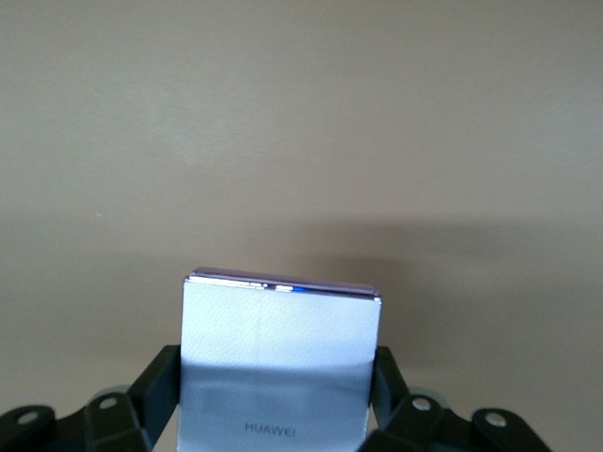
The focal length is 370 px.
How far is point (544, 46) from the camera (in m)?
0.27
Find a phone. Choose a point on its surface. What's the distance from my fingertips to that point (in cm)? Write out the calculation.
Where the fingertips would meet: pixel (279, 360), depth ≈ 16.4 cm
Phone: pixel (277, 350), depth ≈ 13.7 cm
Forward = object depth - fingertip depth = 13.7 - 16.4 = -2.7 cm
Right of the fingertips ≈ 0.1 cm
Down from the fingertips ≈ -1.3 cm
Straight-line distance = sqrt(forward^2 + right^2 + down^2) = sqrt((-2.7)^2 + 0.1^2 + (-1.3)^2) = 3.0 cm
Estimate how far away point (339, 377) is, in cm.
13.7
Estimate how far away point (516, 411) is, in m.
0.32
